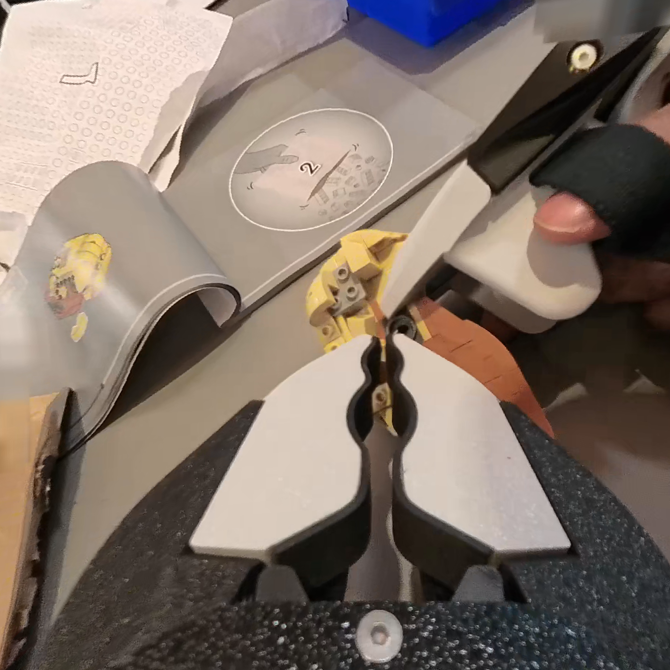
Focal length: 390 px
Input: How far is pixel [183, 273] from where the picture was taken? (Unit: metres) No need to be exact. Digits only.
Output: 0.20
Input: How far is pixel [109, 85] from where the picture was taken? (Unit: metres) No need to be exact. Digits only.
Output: 0.31
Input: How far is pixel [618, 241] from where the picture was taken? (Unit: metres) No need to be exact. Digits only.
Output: 0.11
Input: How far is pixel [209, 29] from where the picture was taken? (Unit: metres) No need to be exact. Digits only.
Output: 0.35
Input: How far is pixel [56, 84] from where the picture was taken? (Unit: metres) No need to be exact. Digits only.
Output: 0.33
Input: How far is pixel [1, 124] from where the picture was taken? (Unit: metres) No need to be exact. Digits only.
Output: 0.34
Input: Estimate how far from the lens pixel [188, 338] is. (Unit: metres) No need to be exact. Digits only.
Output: 0.23
